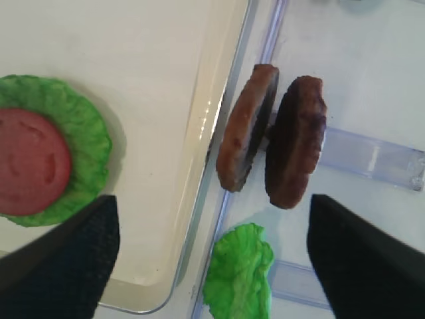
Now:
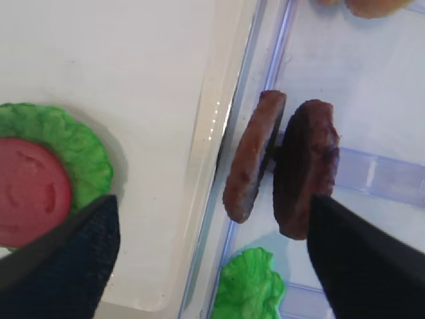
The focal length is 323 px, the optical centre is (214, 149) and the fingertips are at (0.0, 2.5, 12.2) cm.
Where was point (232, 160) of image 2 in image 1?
[225, 128]
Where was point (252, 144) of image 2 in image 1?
[244, 111]
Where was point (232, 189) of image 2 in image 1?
[224, 155]
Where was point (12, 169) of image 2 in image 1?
[14, 139]
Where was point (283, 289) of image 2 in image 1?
[272, 257]
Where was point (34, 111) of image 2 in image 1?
[37, 83]
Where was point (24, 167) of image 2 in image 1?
[26, 137]
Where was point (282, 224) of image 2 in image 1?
[272, 194]
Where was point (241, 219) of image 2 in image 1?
[233, 186]
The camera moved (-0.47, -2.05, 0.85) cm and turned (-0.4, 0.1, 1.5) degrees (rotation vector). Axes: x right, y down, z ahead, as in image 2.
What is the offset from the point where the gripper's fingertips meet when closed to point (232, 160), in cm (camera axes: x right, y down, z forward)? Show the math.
In image 1: (225, 128)
Lens distortion: small
With the camera's turn undone = (225, 128) rotated by (0.4, -0.1, -1.5) degrees = (224, 125)
Parallax in y = 125 − 160 = -35 px
Pixels from centre = 125 − 149 = -24 px
Depth = (focal length × move down − pixels from centre × move ahead) / parallax = (323 × (-2.05) − (-24) × 0.85) / (-35) = (-662.15 − (-20.4)) / (-35) = -641.75 / (-35) = 18.3 cm
Right of the camera = (x − centre x) × depth / focal length = (232 − 214) × 18.3 / 323 = 1.0 cm
Down from the camera = (y − centre y) × depth / focal length = (160 − 149) × 18.3 / 323 = 0.6 cm
From the fingertips = (right, down, depth) − fingertips = (1.0, 0.6, 18.3) − (0.0, 2.5, 12.2) = (1.0, -1.9, 6.1) cm
Is that point where the fingertips would close? no
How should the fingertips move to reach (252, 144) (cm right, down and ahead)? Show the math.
In image 1: (244, 111)
Lens distortion: small
With the camera's turn undone = (244, 111) rotated by (0.4, -0.1, -1.5) degrees = (242, 108)
Parallax in y = 108 − 144 = -36 px
Pixels from centre = 108 − 149 = -41 px
Depth = (focal length × move down − pixels from centre × move ahead) / parallax = (323 × (-2.05) − (-41) × 0.85) / (-36) = (-662.15 − (-34.85)) / (-36) = -627.3 / (-36) = 17.4 cm
Right of the camera = (x − centre x) × depth / focal length = (252 − 214) × 17.4 / 323 = 2.0 cm
Down from the camera = (y − centre y) × depth / focal length = (144 − 149) × 17.4 / 323 = -0.3 cm
From the fingertips = (right, down, depth) − fingertips = (2.0, -0.3, 17.4) − (0.0, 2.5, 12.2) = (2.0, -2.8, 5.2) cm
Is that point where the fingertips would close? no
